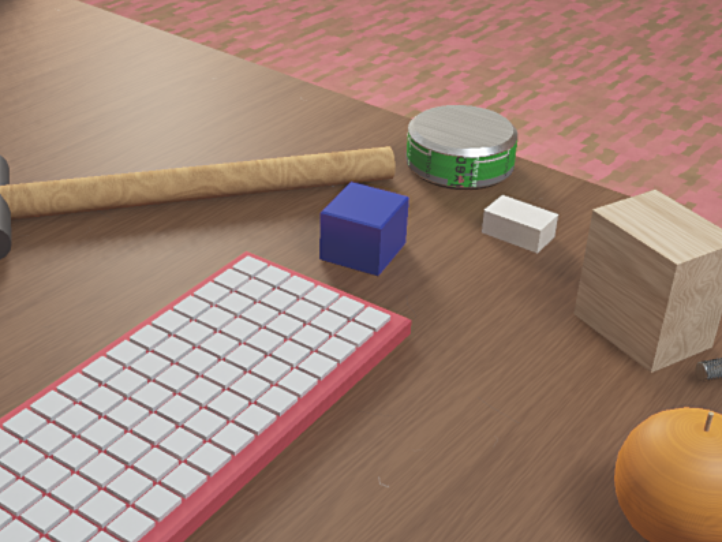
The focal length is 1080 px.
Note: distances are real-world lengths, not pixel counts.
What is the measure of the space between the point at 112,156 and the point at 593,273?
1.300ft

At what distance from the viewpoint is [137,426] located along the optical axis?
56.6 cm

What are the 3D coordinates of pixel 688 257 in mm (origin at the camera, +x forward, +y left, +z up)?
(615, -184, 8)

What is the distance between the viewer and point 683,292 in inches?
24.63

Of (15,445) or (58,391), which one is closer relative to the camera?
(15,445)

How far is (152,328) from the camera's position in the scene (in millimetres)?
638

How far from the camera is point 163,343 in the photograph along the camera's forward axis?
2.056ft

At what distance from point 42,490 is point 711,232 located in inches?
15.73

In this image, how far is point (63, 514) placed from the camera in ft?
1.68

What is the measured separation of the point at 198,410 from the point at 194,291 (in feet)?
0.38

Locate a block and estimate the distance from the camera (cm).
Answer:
[655, 279], 62.6 cm

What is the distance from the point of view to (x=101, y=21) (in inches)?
43.11

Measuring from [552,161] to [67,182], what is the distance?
1655mm

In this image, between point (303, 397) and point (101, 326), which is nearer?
point (303, 397)

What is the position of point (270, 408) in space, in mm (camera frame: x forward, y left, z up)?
(584, 49, -75)

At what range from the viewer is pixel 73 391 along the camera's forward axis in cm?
58.8

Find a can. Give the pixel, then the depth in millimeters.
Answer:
(461, 146), 811 millimeters

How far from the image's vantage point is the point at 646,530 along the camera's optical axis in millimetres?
514
